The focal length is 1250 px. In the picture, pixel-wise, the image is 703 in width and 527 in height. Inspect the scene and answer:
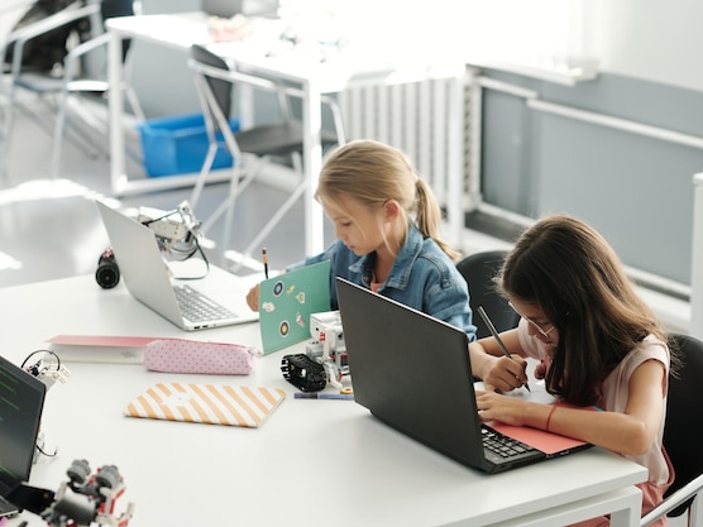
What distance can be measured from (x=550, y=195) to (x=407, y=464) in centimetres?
299

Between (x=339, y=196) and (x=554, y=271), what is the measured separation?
2.09ft

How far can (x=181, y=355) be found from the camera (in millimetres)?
2392

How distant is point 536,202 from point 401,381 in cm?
300

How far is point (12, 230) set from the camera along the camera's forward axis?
5.49 metres

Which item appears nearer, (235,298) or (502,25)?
(235,298)

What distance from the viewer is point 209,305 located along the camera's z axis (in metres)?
2.75

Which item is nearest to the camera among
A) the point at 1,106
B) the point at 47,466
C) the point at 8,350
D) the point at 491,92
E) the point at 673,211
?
the point at 47,466

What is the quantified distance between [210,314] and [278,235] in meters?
2.64

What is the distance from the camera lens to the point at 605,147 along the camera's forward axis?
178 inches

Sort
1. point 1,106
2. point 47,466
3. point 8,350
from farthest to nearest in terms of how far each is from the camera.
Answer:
point 1,106
point 8,350
point 47,466

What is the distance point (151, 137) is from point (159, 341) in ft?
12.5

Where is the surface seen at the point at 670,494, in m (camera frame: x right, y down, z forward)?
(0.56, 0.40, 2.18)

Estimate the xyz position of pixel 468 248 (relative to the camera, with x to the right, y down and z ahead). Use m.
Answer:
(0.48, -0.06, 5.07)

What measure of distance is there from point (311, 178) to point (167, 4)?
273 centimetres

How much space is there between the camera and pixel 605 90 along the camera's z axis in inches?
175

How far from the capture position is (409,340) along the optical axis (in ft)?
6.50

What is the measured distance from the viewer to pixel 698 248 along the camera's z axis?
11.1ft

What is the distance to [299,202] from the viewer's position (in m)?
5.81

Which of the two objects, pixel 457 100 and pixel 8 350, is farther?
pixel 457 100

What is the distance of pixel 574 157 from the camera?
4.67 metres

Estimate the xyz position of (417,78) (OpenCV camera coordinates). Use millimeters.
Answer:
(246, -683, 4623)

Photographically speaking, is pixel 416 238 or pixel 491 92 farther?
pixel 491 92
